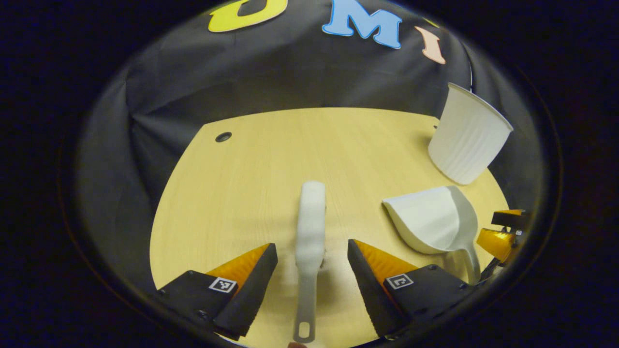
> At which pixel can you see the wooden desktop, and how far away, in centimeters? Write "unknown" for anything that's not in the picture.
(x=251, y=193), 28.8 centimeters
> The spot at (x=244, y=88) vs the spot at (x=205, y=183): is the first one farther from the camera?
yep
> If I'm looking through this camera, how far away is the spot at (x=261, y=157) in centimeters?
about 35.7 centimeters
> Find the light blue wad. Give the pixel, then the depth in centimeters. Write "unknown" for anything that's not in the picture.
unknown
